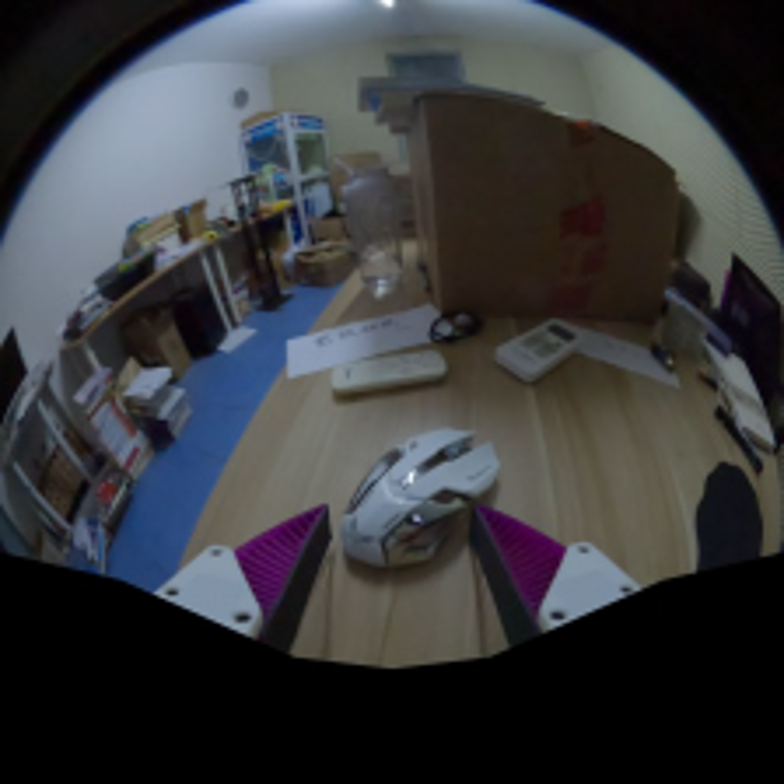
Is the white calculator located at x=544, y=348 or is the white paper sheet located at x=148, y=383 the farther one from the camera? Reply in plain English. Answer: Between the white paper sheet located at x=148, y=383 and the white calculator located at x=544, y=348, the one that lies farther from the camera is the white paper sheet.
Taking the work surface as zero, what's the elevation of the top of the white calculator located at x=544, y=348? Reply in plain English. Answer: Measured up from the work surface, the highest point of the white calculator located at x=544, y=348 is at 2 centimetres.
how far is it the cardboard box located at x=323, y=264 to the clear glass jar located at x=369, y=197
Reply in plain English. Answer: The segment joining the cardboard box located at x=323, y=264 and the clear glass jar located at x=369, y=197 has a length of 225 centimetres.
